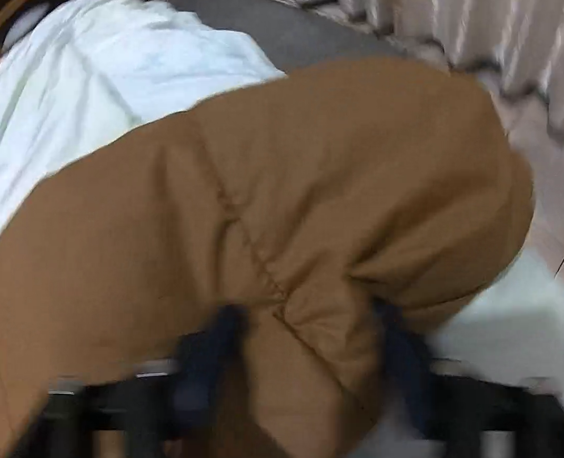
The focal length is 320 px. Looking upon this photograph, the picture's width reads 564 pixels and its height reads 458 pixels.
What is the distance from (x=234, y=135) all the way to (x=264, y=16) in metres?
1.296

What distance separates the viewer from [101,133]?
186 millimetres

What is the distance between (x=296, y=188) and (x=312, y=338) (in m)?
0.048

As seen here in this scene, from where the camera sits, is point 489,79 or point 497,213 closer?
point 497,213

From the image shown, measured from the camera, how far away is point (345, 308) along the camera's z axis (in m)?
0.091

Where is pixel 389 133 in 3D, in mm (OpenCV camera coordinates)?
(36, -33, 103)

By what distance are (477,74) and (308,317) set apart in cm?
100.3

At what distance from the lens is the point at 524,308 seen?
112mm

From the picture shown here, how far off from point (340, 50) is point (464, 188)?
1.012 metres

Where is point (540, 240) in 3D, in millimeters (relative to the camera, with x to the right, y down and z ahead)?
(582, 27, 559)

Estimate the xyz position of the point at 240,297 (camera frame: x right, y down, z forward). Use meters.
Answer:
(-0.014, 0.023, 0.104)

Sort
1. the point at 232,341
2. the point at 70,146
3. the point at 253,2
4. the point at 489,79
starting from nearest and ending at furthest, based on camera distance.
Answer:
the point at 232,341 < the point at 70,146 < the point at 489,79 < the point at 253,2

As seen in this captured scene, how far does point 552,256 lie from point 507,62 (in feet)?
1.664

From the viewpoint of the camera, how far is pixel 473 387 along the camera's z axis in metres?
0.059

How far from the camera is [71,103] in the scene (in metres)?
0.219

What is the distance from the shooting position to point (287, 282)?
100 mm

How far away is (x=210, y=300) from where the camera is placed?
10.5 cm

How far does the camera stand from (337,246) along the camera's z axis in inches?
3.75

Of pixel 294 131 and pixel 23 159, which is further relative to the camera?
pixel 23 159

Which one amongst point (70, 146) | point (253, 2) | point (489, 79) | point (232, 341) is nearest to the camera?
point (232, 341)

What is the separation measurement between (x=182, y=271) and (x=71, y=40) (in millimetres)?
405

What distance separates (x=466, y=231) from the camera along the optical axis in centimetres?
9.1

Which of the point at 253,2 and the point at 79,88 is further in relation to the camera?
the point at 253,2
